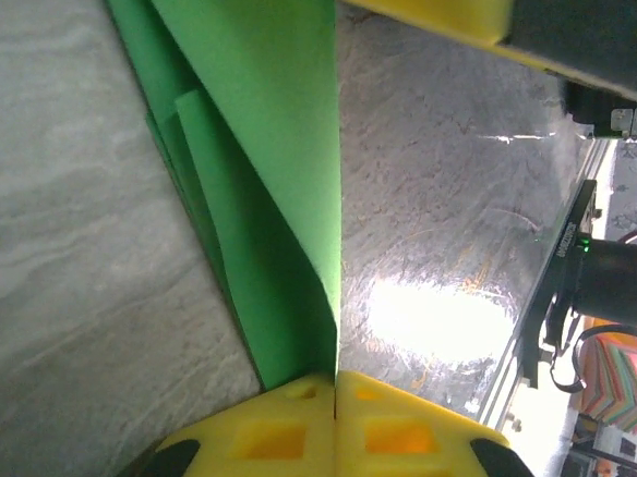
Estimate, in the real 3D scene, the distance from the point at (241, 335) to the paper located at (266, 170). Answer: 3.0 cm
How far into the scene is the point at (478, 257), counting from the camera? Answer: 17.9 cm
Taking depth into account, what's the distance between the point at (447, 132) and the point at (358, 149)? Answer: 5.0 cm
Tell me how far it is between the point at (530, 356) and the point at (597, 407). Answer: 54.3 cm
How far is the point at (478, 257) from the point at (384, 271)? Answer: 7.9 cm
The point at (447, 132) or the paper located at (266, 170): which one is nearer the camera? Answer: The paper located at (266, 170)
